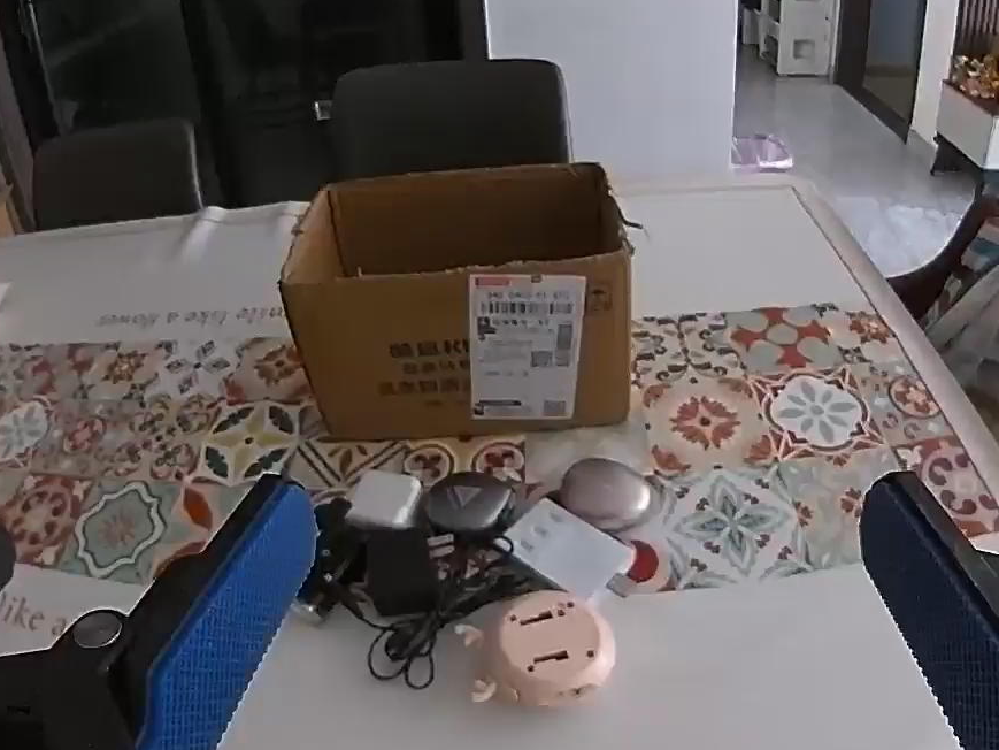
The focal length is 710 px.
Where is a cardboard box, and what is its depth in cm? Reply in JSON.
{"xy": [375, 236], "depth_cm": 58.5}
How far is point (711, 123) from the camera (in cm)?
174.8
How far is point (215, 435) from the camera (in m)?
0.524
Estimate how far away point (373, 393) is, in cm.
49.4
